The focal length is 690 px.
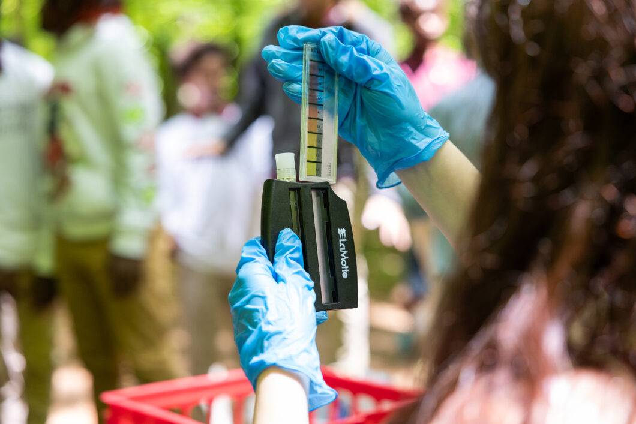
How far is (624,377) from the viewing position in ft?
2.66

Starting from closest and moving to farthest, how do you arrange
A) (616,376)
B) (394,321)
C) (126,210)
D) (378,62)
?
(616,376) < (378,62) < (126,210) < (394,321)

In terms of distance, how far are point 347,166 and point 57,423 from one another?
226 cm

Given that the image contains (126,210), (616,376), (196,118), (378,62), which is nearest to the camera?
(616,376)

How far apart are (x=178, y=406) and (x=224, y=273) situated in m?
1.58

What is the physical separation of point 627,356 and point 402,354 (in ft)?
14.1

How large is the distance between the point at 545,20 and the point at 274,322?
1.90 ft

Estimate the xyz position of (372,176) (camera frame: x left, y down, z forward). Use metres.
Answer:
(-0.22, -0.14, 2.78)

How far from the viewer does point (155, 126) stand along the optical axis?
2621mm

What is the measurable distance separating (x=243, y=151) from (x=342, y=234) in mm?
2246

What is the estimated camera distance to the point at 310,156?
1.23 metres

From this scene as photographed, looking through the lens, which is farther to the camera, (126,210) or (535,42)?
(126,210)

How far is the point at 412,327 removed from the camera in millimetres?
4688

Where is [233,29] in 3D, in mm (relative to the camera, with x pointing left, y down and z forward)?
(883, -1911, 7211)

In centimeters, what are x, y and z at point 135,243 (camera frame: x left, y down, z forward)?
(67, 11, 251)

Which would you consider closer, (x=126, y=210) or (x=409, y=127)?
(x=409, y=127)

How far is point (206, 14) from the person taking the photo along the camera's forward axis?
23.3 ft

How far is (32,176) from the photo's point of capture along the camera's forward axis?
269cm

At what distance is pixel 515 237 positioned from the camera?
2.86 feet

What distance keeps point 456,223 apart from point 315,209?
0.27 m

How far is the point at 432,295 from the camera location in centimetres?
279

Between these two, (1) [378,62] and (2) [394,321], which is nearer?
(1) [378,62]

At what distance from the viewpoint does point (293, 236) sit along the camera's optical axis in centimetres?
118
